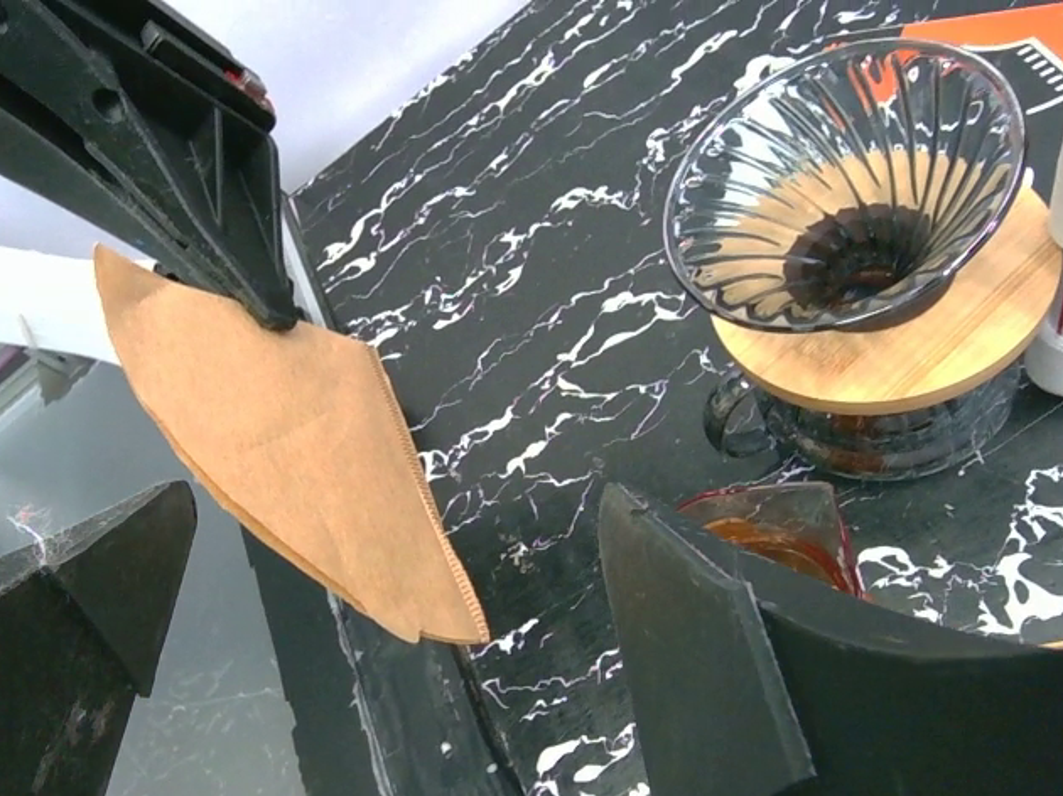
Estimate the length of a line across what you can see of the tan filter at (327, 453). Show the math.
Actual size ≈ 13.3 cm
Edges: (97, 250), (465, 575)
Size in the image = √((465 - 97)² + (575 - 250)²) = 491 px
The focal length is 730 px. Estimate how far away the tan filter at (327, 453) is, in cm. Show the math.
Depth = focal length × actual size / size in the image = 730 × 13.3 / 491 = 19.8 cm
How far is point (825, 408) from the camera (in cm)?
28.0
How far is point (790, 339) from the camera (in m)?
0.291
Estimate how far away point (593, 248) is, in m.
0.504
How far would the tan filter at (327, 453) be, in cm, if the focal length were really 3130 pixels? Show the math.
Depth = focal length × actual size / size in the image = 3130 × 13.3 / 491 = 84.8 cm
